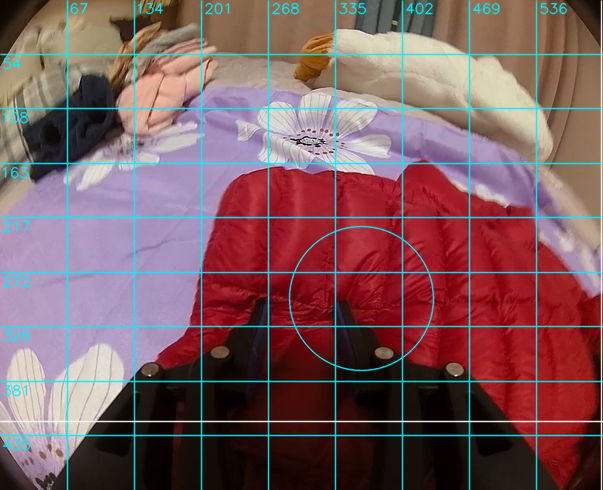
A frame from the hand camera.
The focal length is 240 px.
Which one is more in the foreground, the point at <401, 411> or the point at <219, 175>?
The point at <401, 411> is closer.
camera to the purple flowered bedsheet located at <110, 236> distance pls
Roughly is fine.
About 16 cm from the camera.
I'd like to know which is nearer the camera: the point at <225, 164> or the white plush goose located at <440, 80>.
The point at <225, 164> sits closer.
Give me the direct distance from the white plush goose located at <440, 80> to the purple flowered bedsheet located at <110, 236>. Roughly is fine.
Roughly 51 cm in a straight line.
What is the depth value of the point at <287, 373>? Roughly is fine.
9 cm or so.
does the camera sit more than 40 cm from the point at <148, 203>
no
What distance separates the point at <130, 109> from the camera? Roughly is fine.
I'd say 30 cm.
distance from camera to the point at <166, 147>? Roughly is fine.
It's about 29 cm away.
